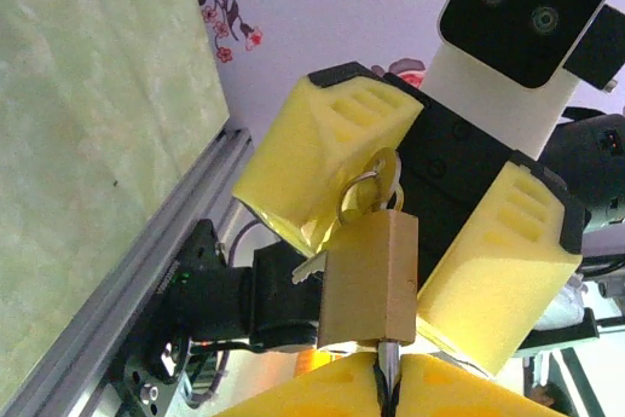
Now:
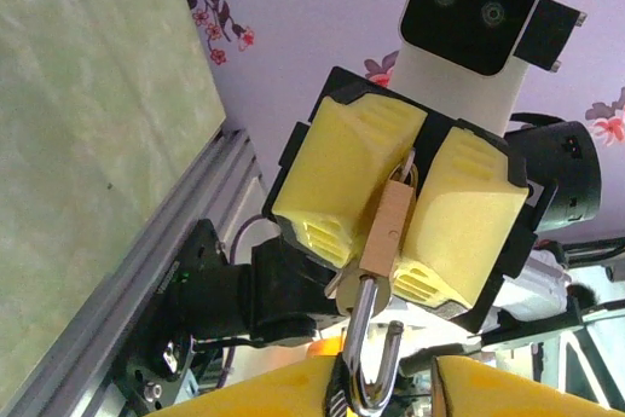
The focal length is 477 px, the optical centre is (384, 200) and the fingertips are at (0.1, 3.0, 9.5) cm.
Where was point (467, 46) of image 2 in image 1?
[511, 52]
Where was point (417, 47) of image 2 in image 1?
[456, 47]
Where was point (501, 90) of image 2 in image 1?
[543, 106]
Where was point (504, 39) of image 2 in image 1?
[555, 48]
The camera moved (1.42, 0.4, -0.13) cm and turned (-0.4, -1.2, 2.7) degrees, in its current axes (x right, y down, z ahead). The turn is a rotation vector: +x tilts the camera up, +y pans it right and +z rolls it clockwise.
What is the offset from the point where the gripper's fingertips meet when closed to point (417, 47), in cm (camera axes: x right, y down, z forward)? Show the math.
Match in image 1: (456, 47)
Lens distortion: small
With the camera's turn undone = (456, 47) rotated by (0.4, 1.2, -2.7) degrees = (459, 39)
Disparity in x = 459 - 417 = 42 px
Pixels from centre = 459 - 384 = 75 px
Depth = (focal length × move right - pixels from centre × move ahead) / disparity = (477 × 1.42 - 75 × (-0.13)) / 42 = (677.34 - (-9.75)) / 42 = 687.09 / 42 = 16.4 cm
Right of the camera = (x - centre x) × depth / focal length = (417 - 384) × 16.4 / 477 = 1.1 cm
Down from the camera = (y - centre y) × depth / focal length = (47 - 200) × 16.4 / 477 = -5.3 cm
From the fingertips = (right, down, depth) - fingertips = (1.1, -5.3, 16.4) - (0.1, 3.0, 9.5) = (1.0, -8.3, 6.9) cm
Between the fingers? no
